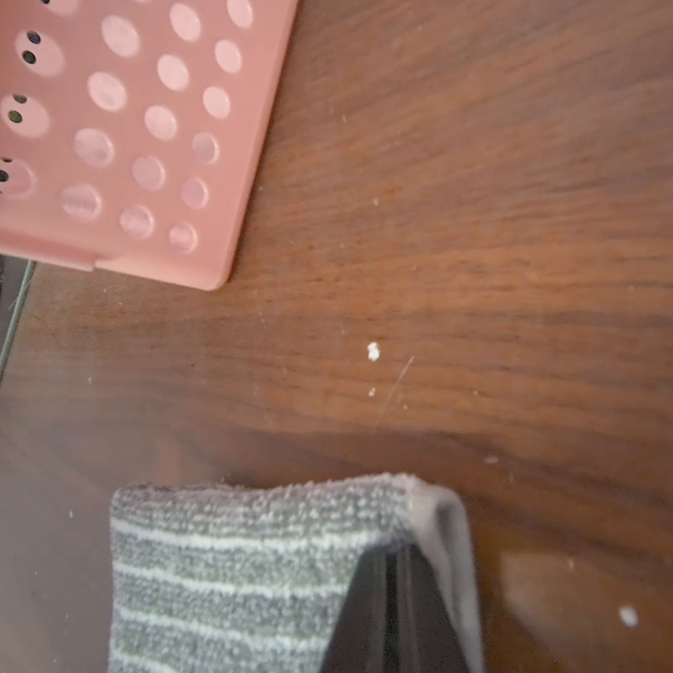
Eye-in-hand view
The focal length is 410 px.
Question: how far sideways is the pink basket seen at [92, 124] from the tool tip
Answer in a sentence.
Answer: Lining my fingers up with the pink basket seen at [92, 124] takes a sideways move of 0.082 metres to the left.

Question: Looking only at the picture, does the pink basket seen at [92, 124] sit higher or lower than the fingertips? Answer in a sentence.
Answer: The pink basket seen at [92, 124] is higher in the picture.

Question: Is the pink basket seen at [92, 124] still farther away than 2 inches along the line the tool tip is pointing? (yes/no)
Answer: Yes

